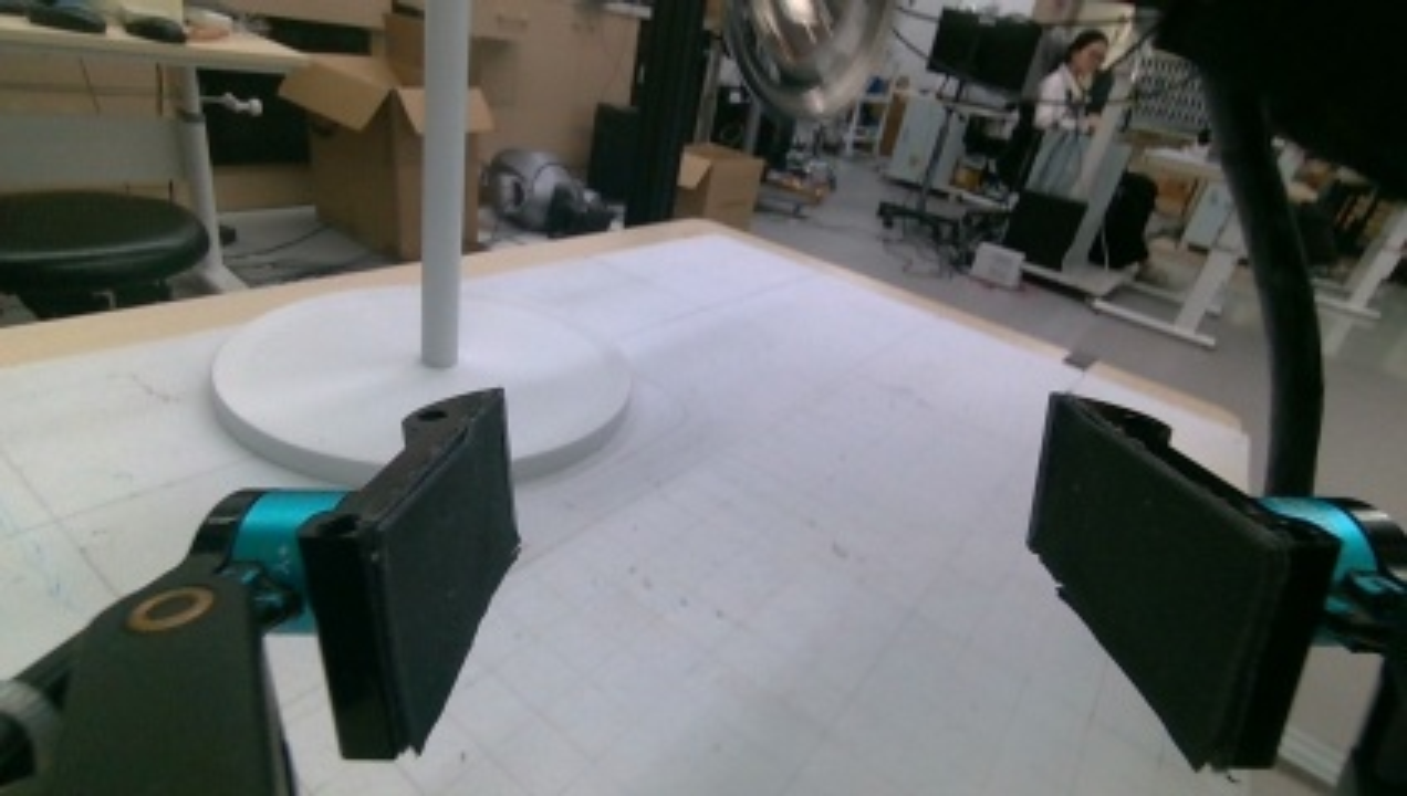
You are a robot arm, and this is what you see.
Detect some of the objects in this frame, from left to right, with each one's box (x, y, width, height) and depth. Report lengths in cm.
- black round stool: [0, 192, 209, 126], 92.3 cm
- white desk: [0, 222, 1248, 574], 31.5 cm
- white desk: [0, 17, 305, 275], 149.3 cm
- white round stand: [212, 289, 418, 199], 34.9 cm
- brown cardboard box: [279, 56, 212, 203], 201.7 cm
- brown cardboard box: [674, 143, 89, 89], 276.9 cm
- white desk: [886, 90, 129, 102], 398.8 cm
- black computer monitor: [969, 20, 73, 76], 349.4 cm
- white desk: [1022, 116, 110, 192], 341.0 cm
- black computer monitor: [1085, 70, 30, 43], 333.7 cm
- white desk: [1092, 149, 152, 199], 318.9 cm

